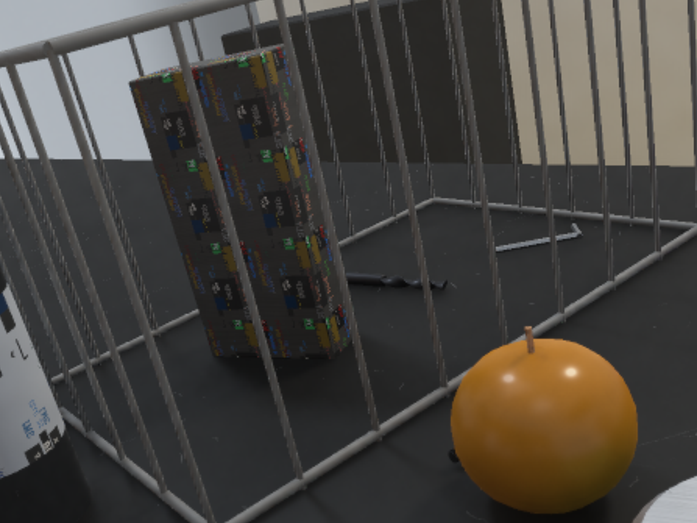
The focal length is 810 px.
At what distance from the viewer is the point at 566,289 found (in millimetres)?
503

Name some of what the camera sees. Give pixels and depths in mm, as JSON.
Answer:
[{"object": "box", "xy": [258, 202], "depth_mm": 456}]

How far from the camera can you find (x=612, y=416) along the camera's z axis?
0.289 m

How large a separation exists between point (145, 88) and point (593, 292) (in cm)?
27.8

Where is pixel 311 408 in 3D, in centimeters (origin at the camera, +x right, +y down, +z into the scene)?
(-2.0, 7.8, 43.0)

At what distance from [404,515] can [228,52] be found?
5.621 feet

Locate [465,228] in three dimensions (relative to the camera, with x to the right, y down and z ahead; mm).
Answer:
(91, -25, 646)

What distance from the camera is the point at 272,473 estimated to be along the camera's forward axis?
0.378 metres

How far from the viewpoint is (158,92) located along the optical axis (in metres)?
0.454

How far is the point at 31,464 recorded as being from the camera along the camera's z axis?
1.155ft

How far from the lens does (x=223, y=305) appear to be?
0.497 m

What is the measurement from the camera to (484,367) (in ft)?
1.017

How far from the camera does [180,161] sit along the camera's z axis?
46.7 centimetres
